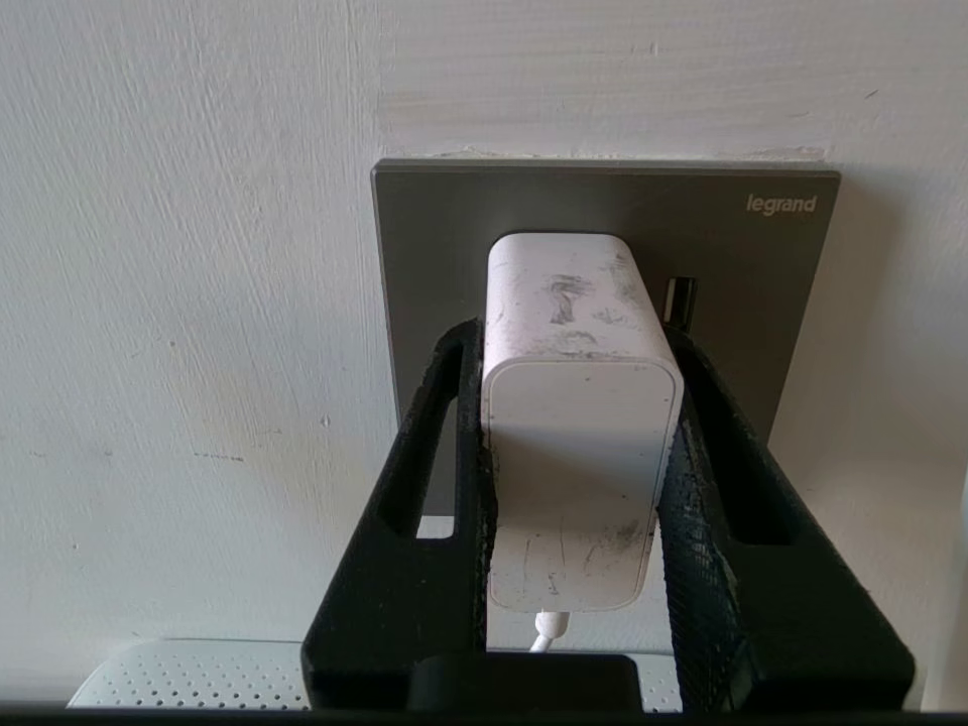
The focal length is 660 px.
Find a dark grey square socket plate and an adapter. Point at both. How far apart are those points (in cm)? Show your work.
Dark grey square socket plate: pixel (604, 201), depth ≈ 12.8 cm
Adapter: pixel (576, 403), depth ≈ 9.7 cm
Gap across the image ≈ 3.9 cm
Depth gap = 12.8 − 9.7 = 3.1 cm
Straight-line distance = √(gap across the image² + depth gap²) = √(3.9² + 3.1²) = 5.0 cm
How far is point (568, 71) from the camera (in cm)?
12.1
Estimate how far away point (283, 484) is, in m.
0.18
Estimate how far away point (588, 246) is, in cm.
12.5
